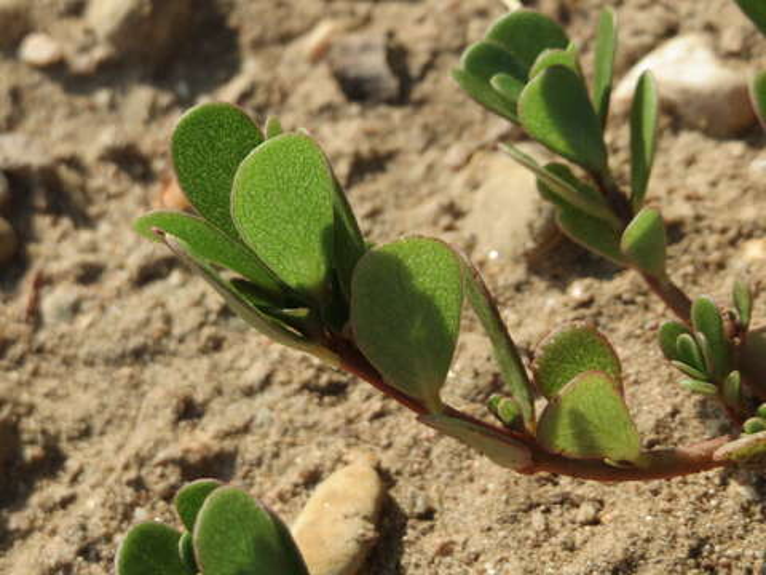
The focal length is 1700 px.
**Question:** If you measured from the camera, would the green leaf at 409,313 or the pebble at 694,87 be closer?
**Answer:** green leaf

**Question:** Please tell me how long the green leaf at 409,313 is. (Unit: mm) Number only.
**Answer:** 15

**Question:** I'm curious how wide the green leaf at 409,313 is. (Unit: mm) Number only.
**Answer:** 10

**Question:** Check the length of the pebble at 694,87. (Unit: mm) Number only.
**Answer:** 16

